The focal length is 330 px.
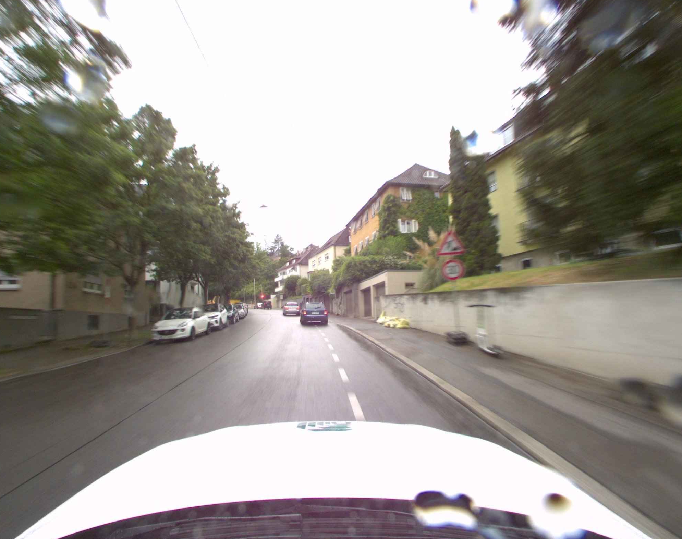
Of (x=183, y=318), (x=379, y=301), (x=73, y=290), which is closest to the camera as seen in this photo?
(x=183, y=318)

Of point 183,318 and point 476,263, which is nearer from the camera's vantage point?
point 183,318

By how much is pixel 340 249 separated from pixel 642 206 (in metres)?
55.9

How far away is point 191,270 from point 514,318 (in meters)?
21.9

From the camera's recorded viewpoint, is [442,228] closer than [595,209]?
No

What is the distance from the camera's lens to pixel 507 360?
6.99m

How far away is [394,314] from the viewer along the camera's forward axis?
684 inches

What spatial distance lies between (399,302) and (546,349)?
32.8ft

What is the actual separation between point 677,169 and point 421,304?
9.31 meters

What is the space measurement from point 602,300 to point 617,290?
0.32 m

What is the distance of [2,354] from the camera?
1068cm

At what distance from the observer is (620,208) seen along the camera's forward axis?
16.9 feet

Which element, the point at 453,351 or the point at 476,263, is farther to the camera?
the point at 476,263

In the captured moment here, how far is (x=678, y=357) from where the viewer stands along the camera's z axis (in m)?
4.30

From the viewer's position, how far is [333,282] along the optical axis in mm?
37296

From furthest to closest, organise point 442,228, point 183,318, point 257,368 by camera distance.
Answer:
point 442,228 → point 183,318 → point 257,368

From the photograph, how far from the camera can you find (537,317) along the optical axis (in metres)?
6.87

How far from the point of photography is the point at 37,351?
11.4 metres

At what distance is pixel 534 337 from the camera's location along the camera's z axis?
22.9ft

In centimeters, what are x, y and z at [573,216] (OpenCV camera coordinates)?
(432, -96, 664)

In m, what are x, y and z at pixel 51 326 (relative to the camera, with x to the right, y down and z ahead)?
(-13.14, 2.53, 14.04)

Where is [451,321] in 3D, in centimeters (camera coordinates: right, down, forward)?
(353, 171, 1096)

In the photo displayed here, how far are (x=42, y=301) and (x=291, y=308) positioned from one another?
22.3 m
